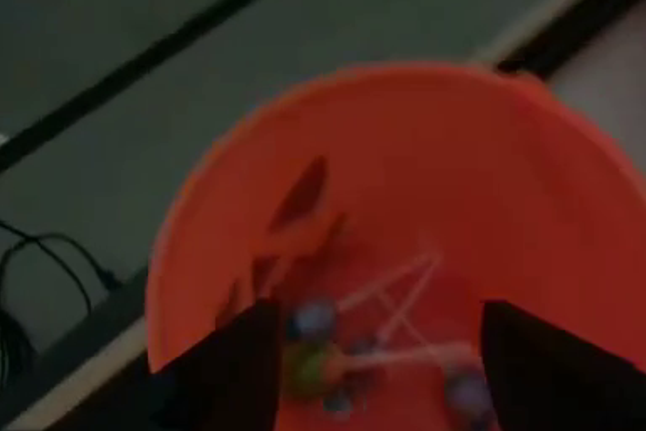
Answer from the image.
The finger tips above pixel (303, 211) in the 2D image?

no

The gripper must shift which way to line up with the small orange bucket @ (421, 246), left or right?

right

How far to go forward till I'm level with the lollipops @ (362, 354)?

11.2 centimetres

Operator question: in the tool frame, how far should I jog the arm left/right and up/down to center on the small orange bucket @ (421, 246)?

right: 2.5 centimetres, down: 3.2 centimetres

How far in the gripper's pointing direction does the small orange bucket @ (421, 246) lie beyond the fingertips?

12.9 centimetres

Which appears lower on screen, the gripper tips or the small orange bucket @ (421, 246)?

the gripper tips

